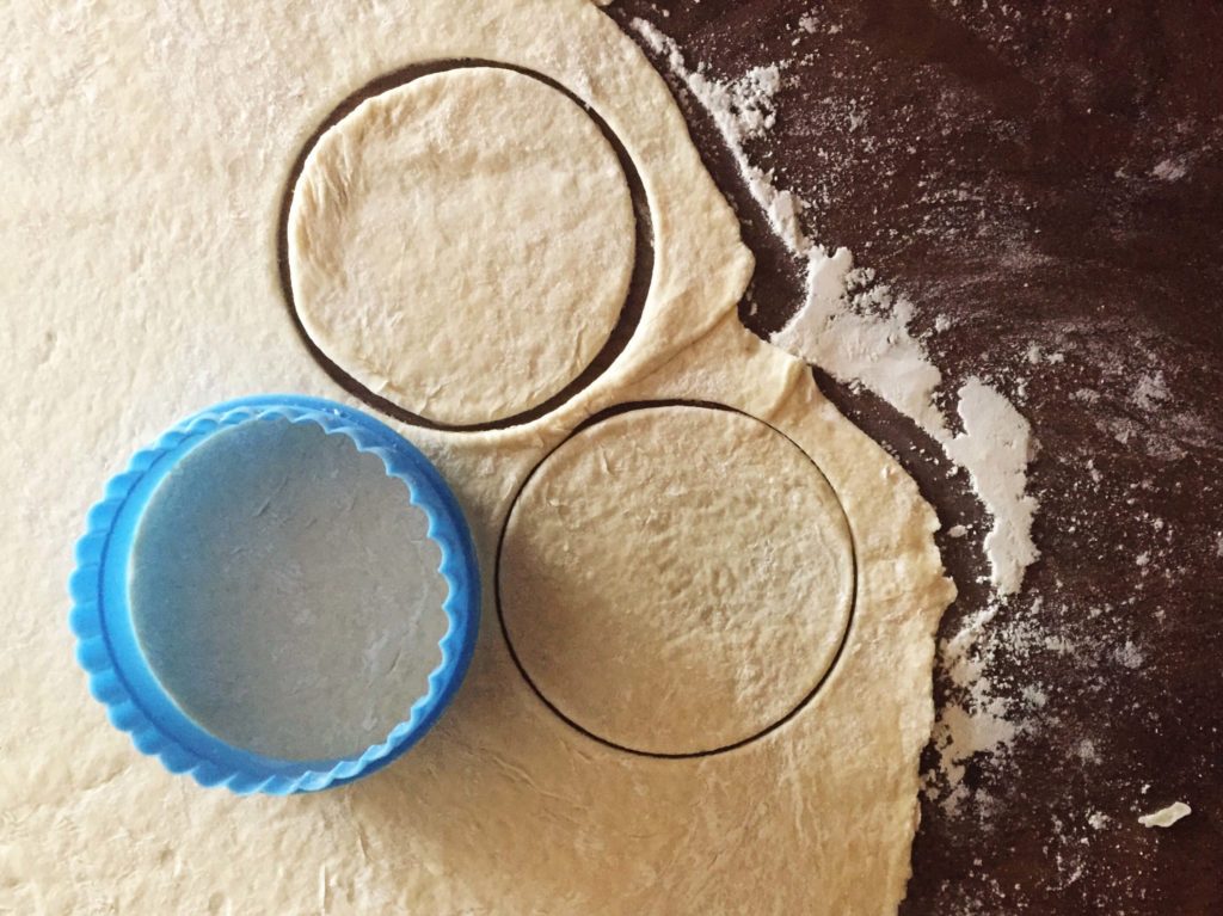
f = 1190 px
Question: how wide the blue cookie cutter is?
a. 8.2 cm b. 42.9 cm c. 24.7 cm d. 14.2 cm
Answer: a. 8.2 cm

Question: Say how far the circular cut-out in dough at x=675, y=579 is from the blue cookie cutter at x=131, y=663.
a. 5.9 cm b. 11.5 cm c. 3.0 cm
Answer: b. 11.5 cm

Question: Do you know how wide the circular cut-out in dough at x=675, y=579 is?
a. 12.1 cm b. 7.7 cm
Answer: b. 7.7 cm

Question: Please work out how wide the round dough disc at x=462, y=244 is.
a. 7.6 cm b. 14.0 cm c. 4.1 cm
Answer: a. 7.6 cm

